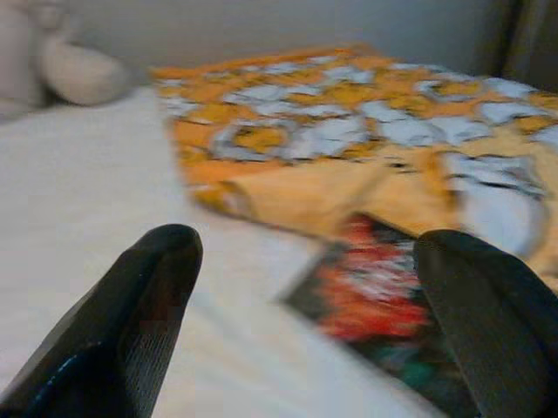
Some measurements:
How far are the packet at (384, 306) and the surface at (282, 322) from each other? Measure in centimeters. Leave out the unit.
9.0
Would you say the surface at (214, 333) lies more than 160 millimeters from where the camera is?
Yep
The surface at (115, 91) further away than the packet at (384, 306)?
Yep
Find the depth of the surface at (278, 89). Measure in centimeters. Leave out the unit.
90.0
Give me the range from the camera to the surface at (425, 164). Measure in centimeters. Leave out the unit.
43.7
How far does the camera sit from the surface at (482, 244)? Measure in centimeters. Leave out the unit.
8.4
